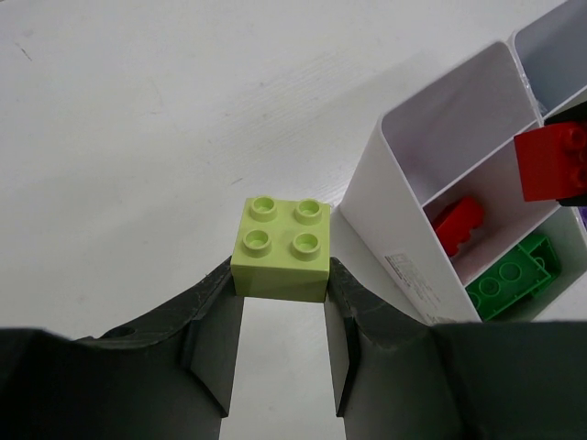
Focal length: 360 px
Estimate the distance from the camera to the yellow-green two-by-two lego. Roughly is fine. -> Close to 119 mm.
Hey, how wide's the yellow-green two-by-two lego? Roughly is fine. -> That'd be about 31 mm.
